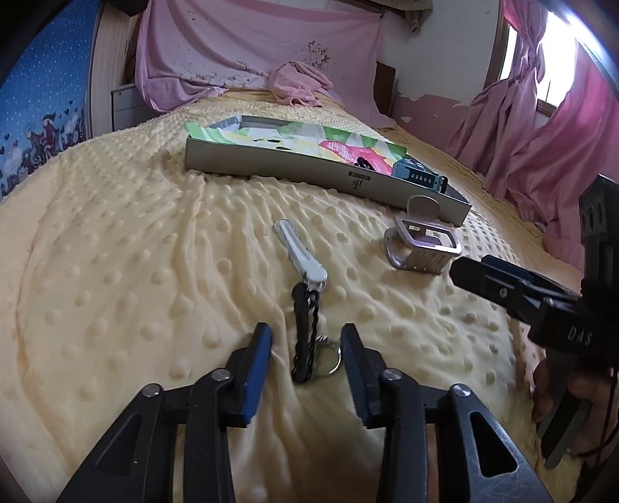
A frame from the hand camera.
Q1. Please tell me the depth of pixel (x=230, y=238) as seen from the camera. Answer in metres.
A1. 0.15 metres

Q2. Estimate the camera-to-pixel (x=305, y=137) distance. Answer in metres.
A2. 0.39 metres

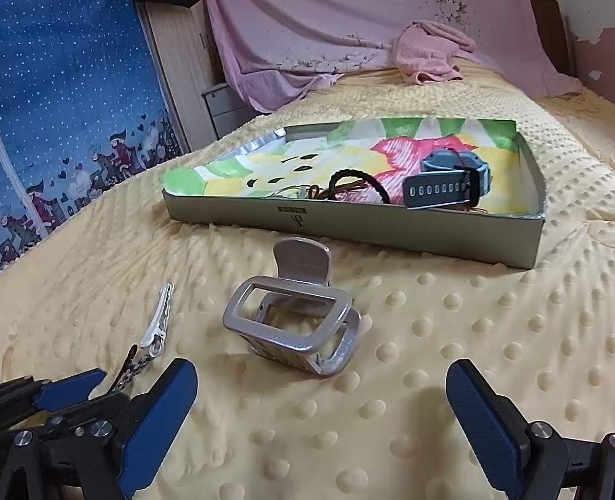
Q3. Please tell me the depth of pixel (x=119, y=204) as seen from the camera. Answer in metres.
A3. 0.40 metres

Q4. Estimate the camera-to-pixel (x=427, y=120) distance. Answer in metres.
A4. 0.36 metres

